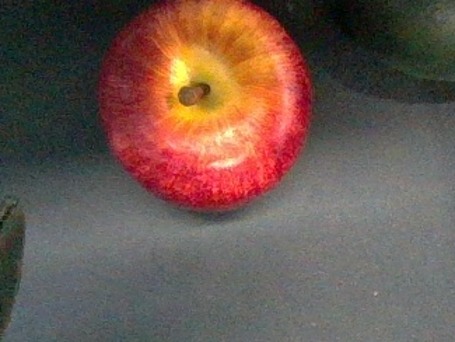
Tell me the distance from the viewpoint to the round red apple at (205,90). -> Approx. 182 millimeters
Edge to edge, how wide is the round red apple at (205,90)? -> Approx. 71 millimeters
